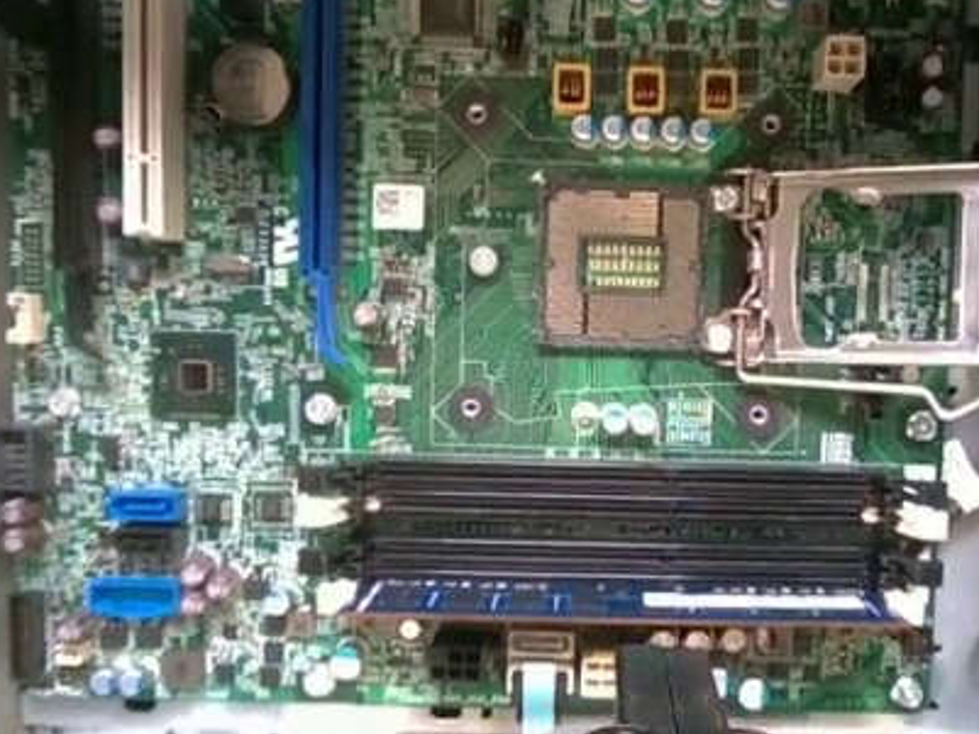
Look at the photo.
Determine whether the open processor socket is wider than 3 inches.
No

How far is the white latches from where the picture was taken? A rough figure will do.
9 inches

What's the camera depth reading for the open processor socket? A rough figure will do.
10 inches

